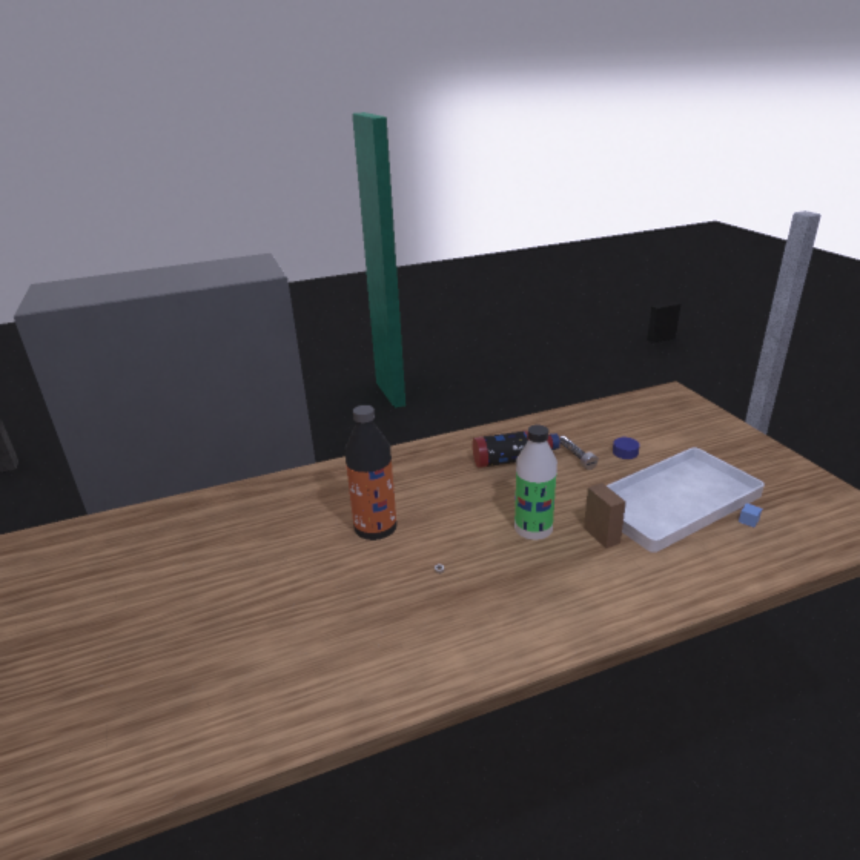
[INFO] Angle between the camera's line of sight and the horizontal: 30°
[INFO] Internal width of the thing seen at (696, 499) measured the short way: 0.137 meters
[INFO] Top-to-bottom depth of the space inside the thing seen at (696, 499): 0.019 meters
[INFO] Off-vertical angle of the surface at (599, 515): 0°
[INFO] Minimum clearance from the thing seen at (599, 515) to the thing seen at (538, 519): 0.048 meters
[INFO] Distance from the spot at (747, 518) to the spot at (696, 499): 0.085 meters
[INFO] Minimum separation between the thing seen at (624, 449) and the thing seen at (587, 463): 0.052 meters
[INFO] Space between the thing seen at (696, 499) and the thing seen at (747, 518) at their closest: 0.014 meters
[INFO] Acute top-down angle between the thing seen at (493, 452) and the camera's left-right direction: 11°
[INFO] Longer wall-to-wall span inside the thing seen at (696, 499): 0.256 meters
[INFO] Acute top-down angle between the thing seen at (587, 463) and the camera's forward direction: 22°
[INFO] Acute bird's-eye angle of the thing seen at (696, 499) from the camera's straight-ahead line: 60°
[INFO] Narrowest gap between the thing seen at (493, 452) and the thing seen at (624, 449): 0.102 meters
